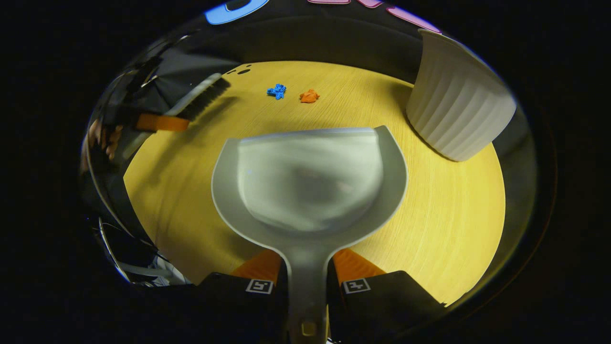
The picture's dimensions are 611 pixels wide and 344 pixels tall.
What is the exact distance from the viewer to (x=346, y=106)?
26.6cm

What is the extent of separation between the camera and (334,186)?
162mm

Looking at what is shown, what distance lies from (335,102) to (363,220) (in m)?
0.259

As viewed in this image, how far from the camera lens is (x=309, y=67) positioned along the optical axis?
1.248ft

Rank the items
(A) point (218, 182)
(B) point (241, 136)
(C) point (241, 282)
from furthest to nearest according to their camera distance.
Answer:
1. (B) point (241, 136)
2. (A) point (218, 182)
3. (C) point (241, 282)

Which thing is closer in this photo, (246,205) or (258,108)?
(246,205)

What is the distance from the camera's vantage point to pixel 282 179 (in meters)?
0.170

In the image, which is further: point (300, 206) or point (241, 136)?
point (241, 136)

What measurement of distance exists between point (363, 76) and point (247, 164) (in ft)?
1.401

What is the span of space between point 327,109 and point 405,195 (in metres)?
0.217

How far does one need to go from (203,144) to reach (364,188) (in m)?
0.299

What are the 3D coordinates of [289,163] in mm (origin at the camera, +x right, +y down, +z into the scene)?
(-20, -17, 175)

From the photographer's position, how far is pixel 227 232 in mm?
171

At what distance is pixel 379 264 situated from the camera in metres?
0.138

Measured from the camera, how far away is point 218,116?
28.8 centimetres

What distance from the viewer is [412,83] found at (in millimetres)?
328

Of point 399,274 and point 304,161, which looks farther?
point 304,161

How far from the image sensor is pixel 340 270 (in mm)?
83

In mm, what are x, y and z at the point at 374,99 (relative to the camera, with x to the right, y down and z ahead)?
(153, -193, 276)

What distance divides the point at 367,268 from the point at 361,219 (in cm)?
6.3

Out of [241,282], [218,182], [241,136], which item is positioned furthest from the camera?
[241,136]

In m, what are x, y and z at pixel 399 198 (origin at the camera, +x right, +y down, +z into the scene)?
(0.082, 0.022, 0.116)

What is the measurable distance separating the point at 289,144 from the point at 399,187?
13.3 centimetres
